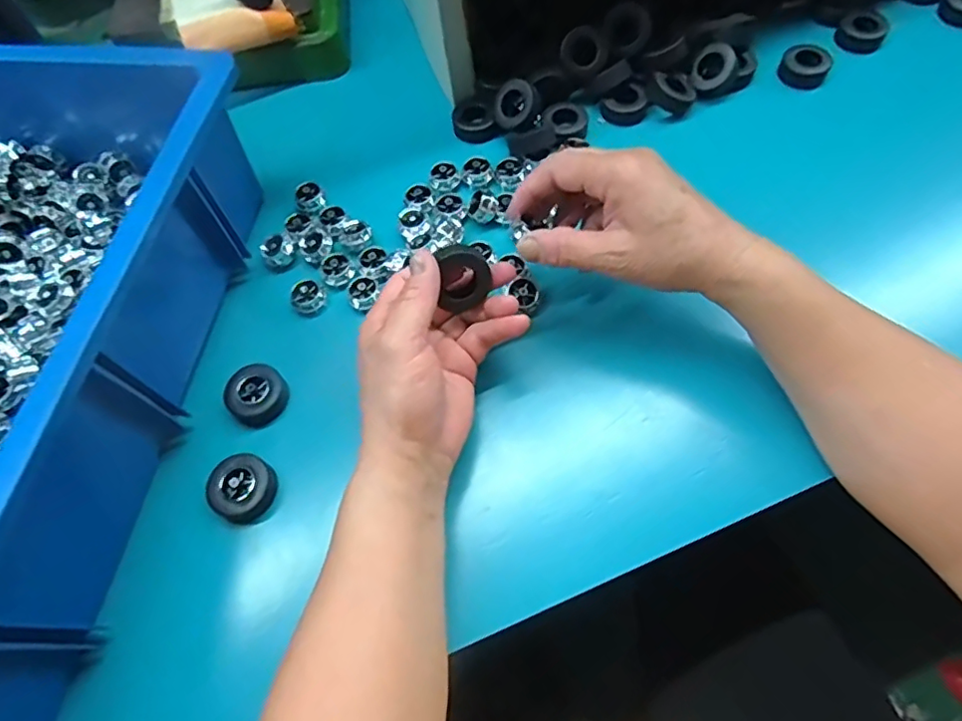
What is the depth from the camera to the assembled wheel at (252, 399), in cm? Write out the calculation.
Edges: (223, 396), (288, 396)
Real span parallel to the image plane ≈ 4.2 cm
Span in the image = 288 - 223 = 65 px
Focal length ≈ 570 px
Depth = focal length · real span / span in the image = 570 · 4.2 / 65 = 36.8 cm
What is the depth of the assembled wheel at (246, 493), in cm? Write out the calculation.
Edges: (205, 488), (277, 488)
Real span parallel to the image plane ≈ 4.3 cm
Span in the image = 277 - 205 = 72 px
Depth = focal length · real span / span in the image = 570 · 4.3 / 72 = 34.0 cm
